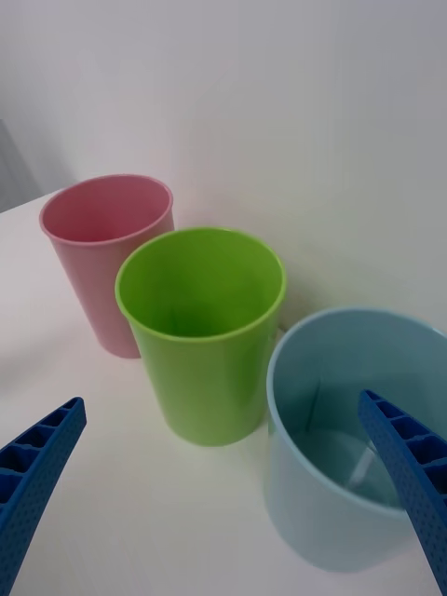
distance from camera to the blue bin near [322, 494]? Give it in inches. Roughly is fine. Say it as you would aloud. Nine inches
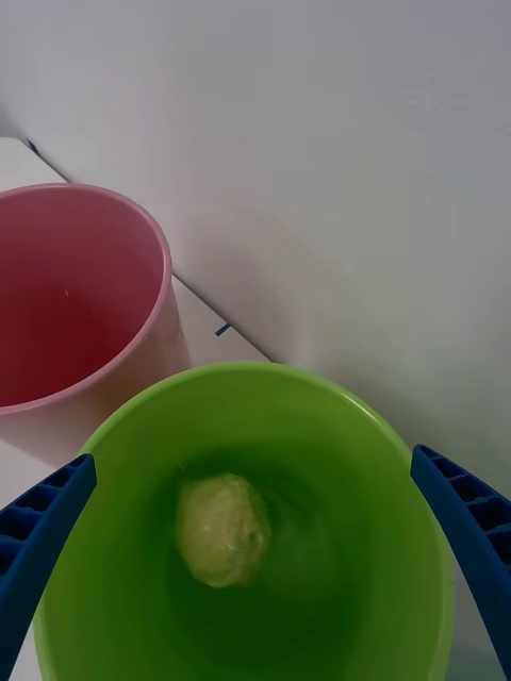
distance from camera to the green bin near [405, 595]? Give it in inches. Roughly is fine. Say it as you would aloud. Seven inches
